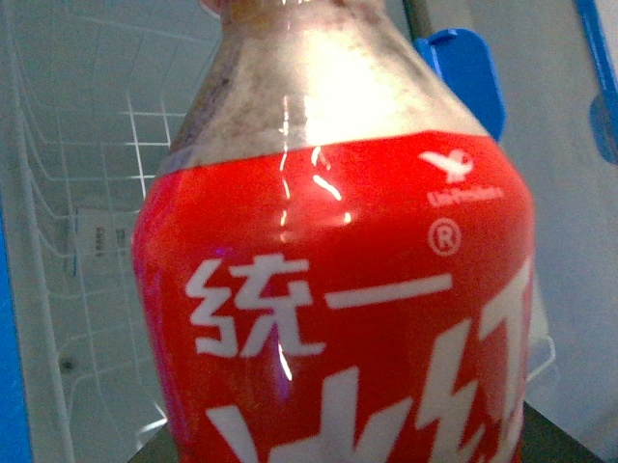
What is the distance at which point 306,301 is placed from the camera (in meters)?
0.055

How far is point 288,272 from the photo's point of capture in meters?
0.055

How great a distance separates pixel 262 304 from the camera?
57 mm

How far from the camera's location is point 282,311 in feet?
0.184

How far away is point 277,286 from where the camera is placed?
0.183 ft
